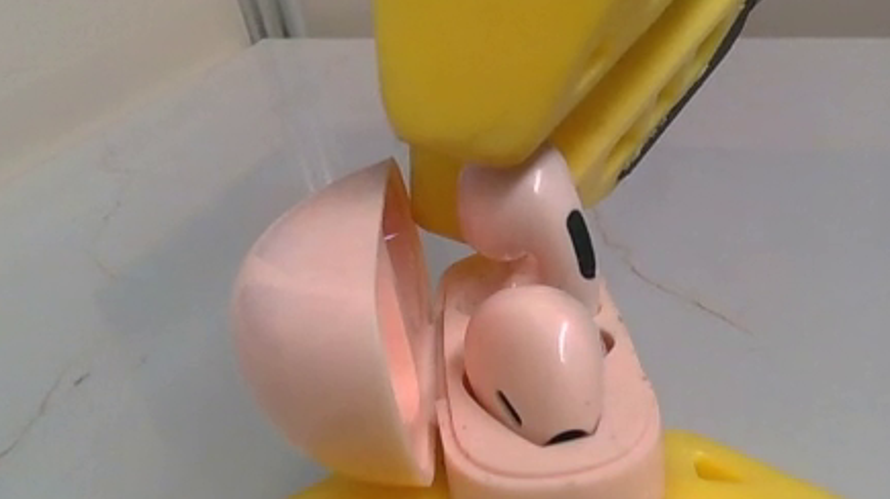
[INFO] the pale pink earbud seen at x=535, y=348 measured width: 13 millimeters
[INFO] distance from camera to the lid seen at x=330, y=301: 65 millimeters
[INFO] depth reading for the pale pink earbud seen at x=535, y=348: 70 millimeters
